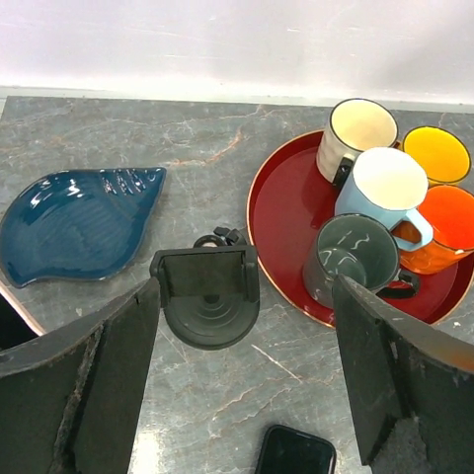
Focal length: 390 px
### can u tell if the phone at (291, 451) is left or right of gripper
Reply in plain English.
The phone at (291, 451) is positioned to the gripper's right.

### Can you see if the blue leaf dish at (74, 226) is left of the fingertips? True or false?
true

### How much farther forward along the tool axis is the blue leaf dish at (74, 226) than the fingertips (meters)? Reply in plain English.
The forward offset of the blue leaf dish at (74, 226) from the gripper's fingertips along the approach axis is 0.228 meters.

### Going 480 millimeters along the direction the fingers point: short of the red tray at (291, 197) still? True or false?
false

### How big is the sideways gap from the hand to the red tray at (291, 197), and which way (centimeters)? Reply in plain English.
The lateral offset of the red tray at (291, 197) from the gripper fingertips is 5.9 centimeters right.

